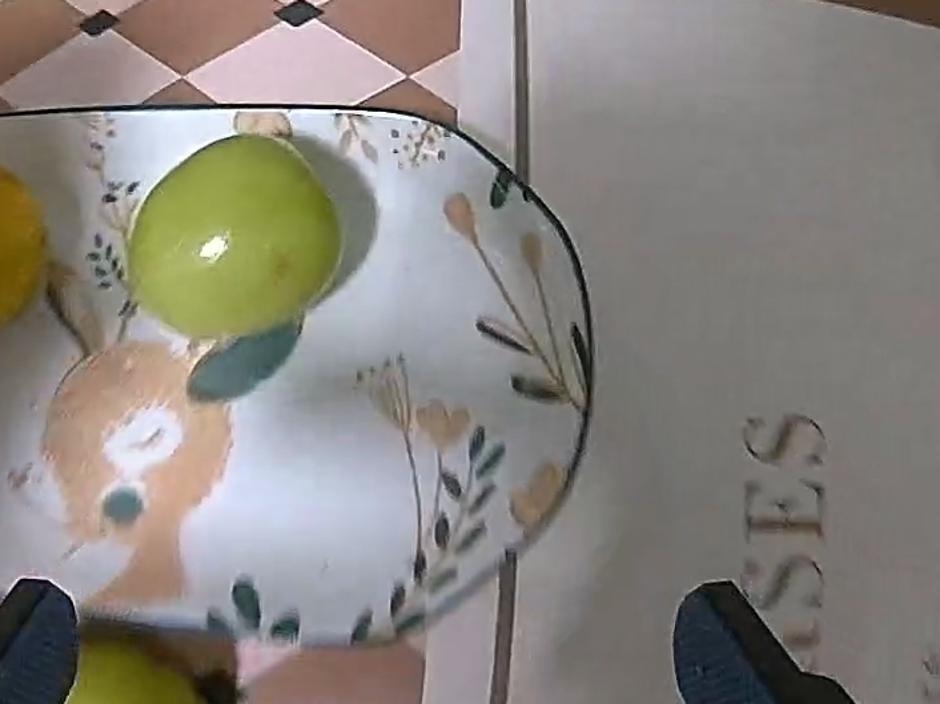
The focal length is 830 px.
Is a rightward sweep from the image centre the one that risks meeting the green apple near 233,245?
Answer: No.
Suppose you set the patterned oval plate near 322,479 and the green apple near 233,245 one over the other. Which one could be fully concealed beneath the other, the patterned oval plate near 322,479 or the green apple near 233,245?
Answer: The green apple.
